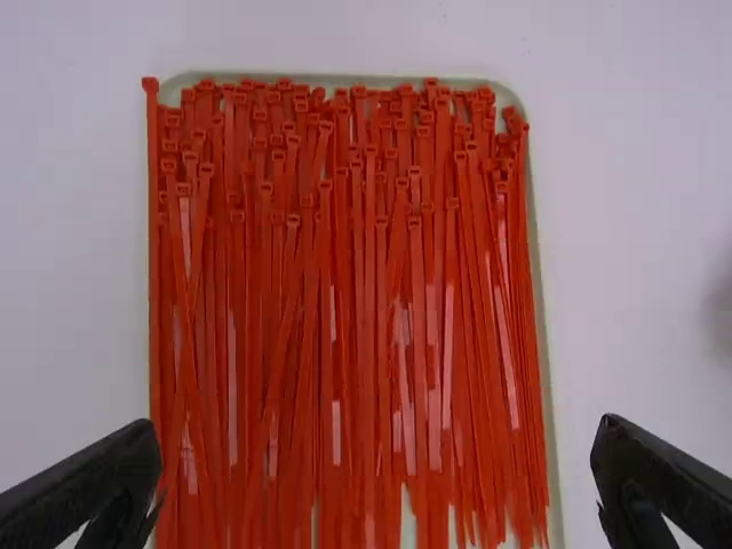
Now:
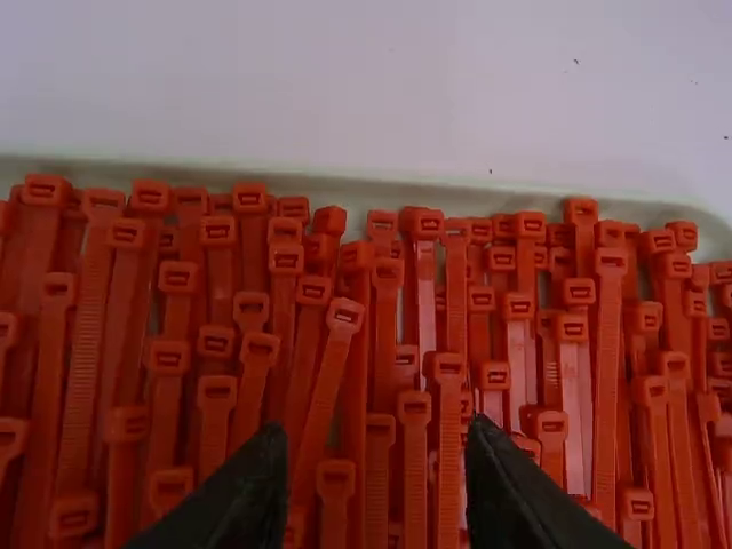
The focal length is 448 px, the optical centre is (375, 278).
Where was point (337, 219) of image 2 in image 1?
[321, 92]
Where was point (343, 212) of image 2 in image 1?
[324, 89]
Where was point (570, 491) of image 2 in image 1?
[423, 198]
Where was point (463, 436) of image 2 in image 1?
[377, 176]
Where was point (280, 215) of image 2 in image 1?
[298, 91]
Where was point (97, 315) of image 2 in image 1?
[232, 129]
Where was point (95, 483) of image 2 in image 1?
[238, 188]
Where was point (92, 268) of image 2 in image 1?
[228, 112]
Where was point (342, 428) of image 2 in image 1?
[327, 171]
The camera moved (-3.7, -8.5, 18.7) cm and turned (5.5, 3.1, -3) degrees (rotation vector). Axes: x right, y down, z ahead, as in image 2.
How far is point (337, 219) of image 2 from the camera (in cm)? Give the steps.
In image 1: (321, 92)
Lens distortion: small
With the camera's turn undone = (321, 92) rotated by (-5.5, -3.1, 3) degrees = (307, 136)
Shift in y = 136 − 219 = -83 px
Pixels from centre = 136 − 278 = -142 px
Depth = (focal length × move down − pixels from centre × move ahead) ÷ shift = (448 × (-8.5) − (-142) × 18.7) ÷ (-83) = (-3808 − (-2655.4)) ÷ (-83) = -1152.6 ÷ (-83) = 13.9 cm
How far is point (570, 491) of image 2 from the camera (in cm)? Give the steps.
In image 1: (423, 198)
Lens distortion: small
With the camera's turn undone = (423, 198) rotated by (-5.5, -3.1, 3) degrees = (401, 244)
Shift in y = 244 − 491 = -247 px
Pixels from centre = 244 − 278 = -34 px
Depth = (focal length × move down − pixels from centre × move ahead) ÷ shift = (448 × (-8.5) − (-34) × 18.7) ÷ (-247) = (-3808 − (-635.8)) ÷ (-247) = -3172.2 ÷ (-247) = 12.8 cm
